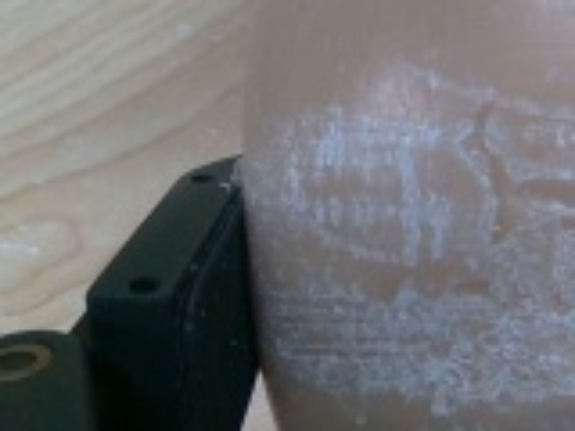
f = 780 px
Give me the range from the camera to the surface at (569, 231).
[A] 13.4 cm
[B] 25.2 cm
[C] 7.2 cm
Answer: C
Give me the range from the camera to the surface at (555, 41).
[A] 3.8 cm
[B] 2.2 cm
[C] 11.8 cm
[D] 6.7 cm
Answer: D
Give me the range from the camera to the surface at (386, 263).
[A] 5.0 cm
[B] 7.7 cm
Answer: B
